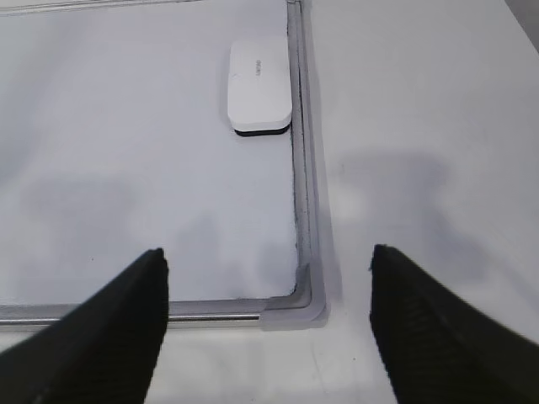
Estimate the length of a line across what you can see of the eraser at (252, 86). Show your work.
Physical span ≈ 6.2 cm
Endpoints: (227, 88), (291, 84)
Span in the image = √((291 − 227)² + (88 − 84)²) = 64 px
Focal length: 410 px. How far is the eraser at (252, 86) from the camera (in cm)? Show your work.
Distance = focal length × physical span ÷ span in the image = 410 × 6.2 ÷ 64 = 39.7 cm
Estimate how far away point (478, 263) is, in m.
0.320
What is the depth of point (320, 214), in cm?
35.5
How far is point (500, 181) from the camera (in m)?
0.361
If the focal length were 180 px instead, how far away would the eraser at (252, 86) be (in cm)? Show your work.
Distance = focal length × physical span ÷ span in the image = 180 × 6.2 ÷ 64 = 17.4 cm
